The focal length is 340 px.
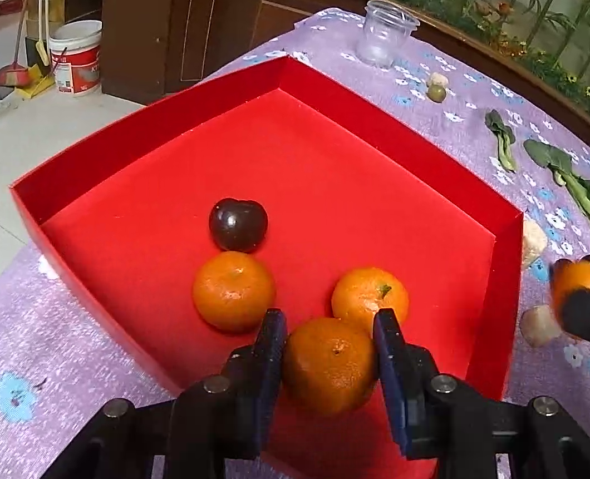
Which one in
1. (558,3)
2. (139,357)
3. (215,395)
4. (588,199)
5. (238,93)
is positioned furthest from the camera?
(558,3)

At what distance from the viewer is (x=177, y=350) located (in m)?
0.136

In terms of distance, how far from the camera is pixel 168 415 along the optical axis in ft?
0.241

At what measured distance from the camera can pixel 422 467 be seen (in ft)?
0.416

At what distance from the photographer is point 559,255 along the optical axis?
26.0cm

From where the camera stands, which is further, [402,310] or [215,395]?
[402,310]

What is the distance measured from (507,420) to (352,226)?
156 mm

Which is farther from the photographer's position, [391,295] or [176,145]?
[176,145]

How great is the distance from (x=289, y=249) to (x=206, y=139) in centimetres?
9.6

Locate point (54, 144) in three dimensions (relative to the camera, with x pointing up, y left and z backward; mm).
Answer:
(396, 1065, -1188)

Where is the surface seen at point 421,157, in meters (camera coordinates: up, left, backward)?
(0.064, -0.098, -0.250)

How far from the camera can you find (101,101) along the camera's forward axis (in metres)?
1.411

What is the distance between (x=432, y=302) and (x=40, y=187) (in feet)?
0.731

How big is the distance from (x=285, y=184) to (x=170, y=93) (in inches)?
58.27

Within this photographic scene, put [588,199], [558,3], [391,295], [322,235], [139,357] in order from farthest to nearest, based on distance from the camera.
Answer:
[558,3] → [588,199] → [322,235] → [391,295] → [139,357]

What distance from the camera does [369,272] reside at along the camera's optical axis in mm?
155

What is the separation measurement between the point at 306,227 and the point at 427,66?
473 mm

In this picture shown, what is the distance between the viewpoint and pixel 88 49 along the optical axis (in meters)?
1.256

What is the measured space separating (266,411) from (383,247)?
5.64 inches

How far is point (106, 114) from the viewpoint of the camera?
4.475 ft

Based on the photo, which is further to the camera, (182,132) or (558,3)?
(558,3)

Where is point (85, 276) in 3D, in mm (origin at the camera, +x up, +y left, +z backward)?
(-18, 99, -139)

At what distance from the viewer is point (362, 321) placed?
144 millimetres
